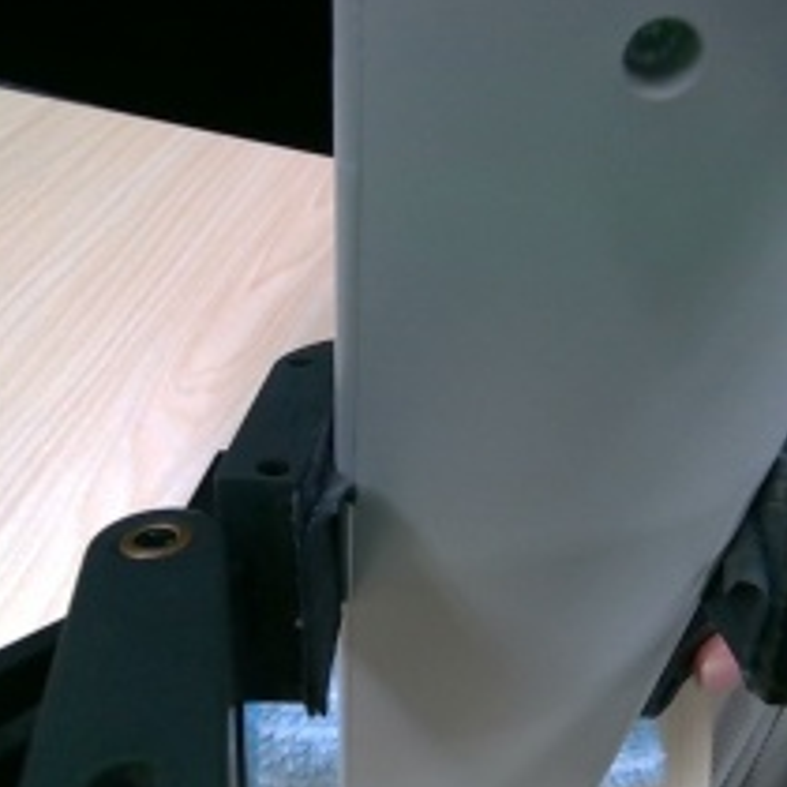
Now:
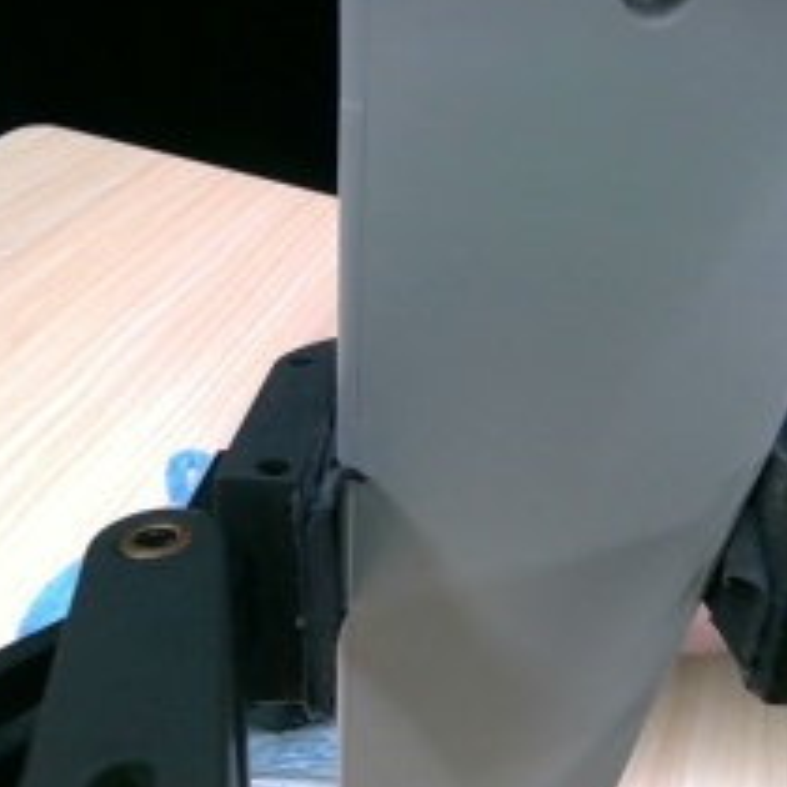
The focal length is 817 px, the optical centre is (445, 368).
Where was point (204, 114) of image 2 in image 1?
[108, 47]
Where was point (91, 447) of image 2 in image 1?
out of view
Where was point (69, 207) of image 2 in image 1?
out of view
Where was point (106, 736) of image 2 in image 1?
on the gripper
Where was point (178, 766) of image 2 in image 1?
on the gripper
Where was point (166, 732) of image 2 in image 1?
on the gripper
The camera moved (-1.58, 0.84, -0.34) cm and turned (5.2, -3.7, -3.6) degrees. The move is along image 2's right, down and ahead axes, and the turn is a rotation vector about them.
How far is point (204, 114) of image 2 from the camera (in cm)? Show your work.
Same point in image 1: (108, 47)
Lens distortion: small
Without the rotation = (108, 47) rotated by (-5.2, 3.7, 3.6) degrees = (195, 118)
Disparity in x = 195 - 204 = -9 px, too small to triangulate
Depth by eye ≈ 138.9 cm
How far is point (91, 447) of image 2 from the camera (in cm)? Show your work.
Same point in image 1: out of view, so can't triangulate
Depth by eye ≈ 38.5 cm
